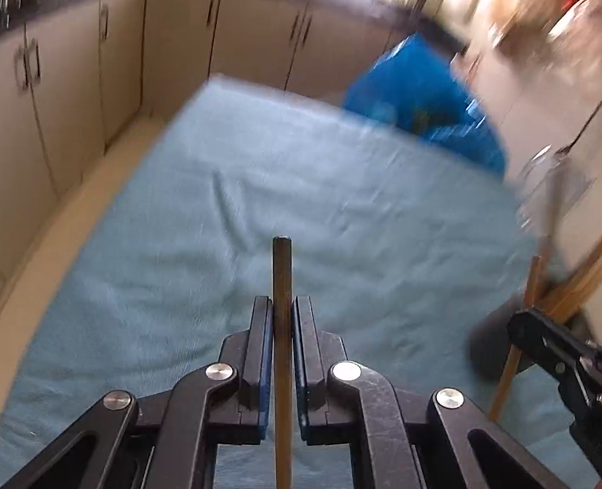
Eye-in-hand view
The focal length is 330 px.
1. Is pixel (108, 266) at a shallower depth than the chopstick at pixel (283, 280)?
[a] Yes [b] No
b
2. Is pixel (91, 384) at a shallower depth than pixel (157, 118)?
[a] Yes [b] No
a
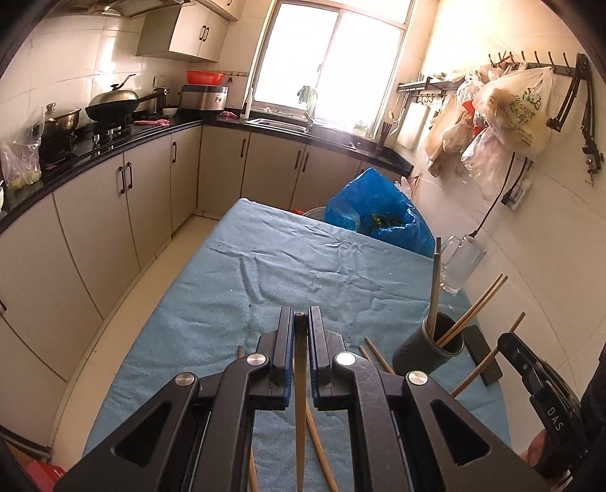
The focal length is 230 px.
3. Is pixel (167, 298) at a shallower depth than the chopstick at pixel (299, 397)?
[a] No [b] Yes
a
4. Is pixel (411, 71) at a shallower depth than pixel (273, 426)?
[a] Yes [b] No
b
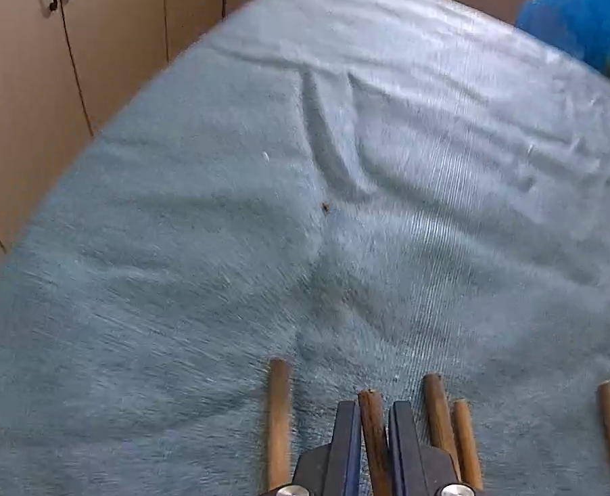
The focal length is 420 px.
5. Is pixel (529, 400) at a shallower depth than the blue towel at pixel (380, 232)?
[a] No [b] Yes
b
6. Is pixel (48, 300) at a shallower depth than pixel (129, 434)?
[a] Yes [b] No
b
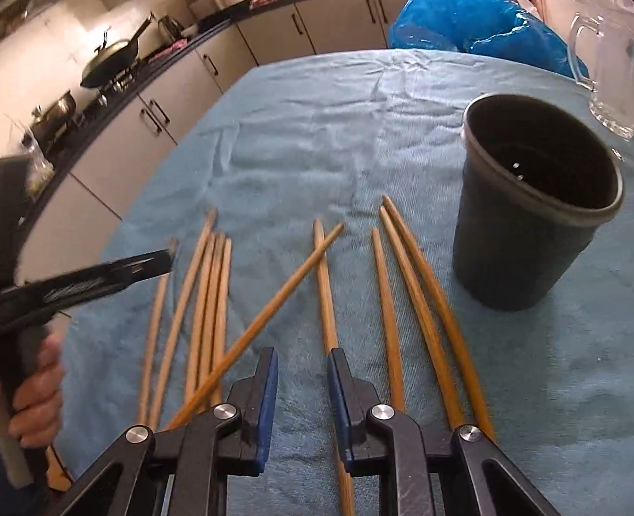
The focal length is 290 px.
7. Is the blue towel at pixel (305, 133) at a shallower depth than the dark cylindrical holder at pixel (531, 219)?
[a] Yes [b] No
b
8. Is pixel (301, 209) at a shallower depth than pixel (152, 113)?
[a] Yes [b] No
a
